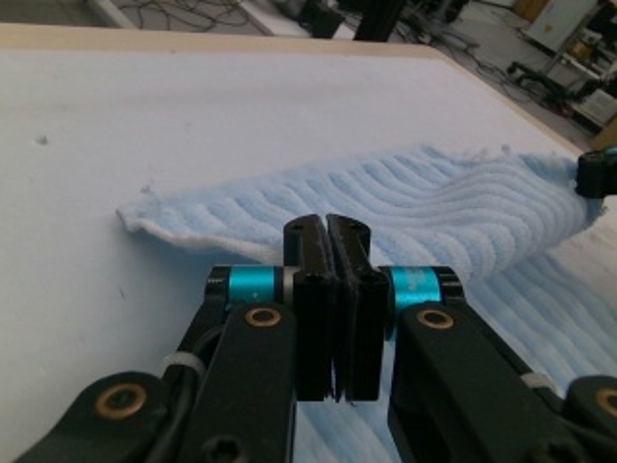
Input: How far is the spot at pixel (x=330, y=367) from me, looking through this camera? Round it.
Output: 8 centimeters.
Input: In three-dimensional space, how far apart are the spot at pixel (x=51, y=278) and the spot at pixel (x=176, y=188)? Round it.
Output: 8 centimeters.
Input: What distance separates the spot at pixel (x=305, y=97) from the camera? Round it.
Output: 35 centimeters.
